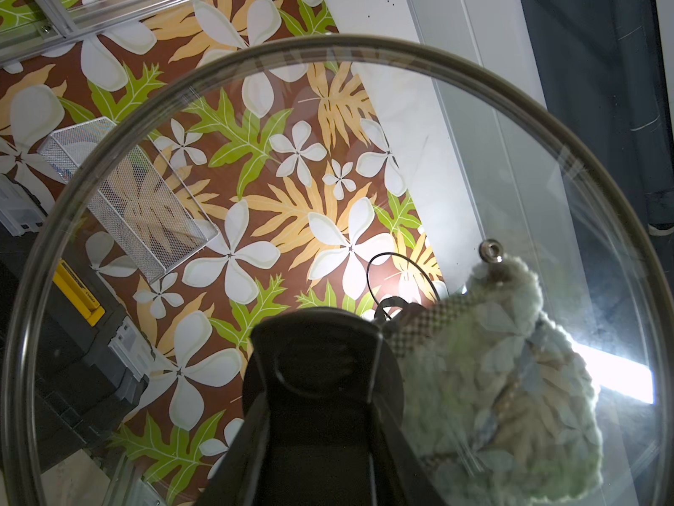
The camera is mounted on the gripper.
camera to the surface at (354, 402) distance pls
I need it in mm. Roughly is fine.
83 mm
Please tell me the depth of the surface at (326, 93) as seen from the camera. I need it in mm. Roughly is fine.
727 mm
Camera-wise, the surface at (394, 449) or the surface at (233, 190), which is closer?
the surface at (394, 449)
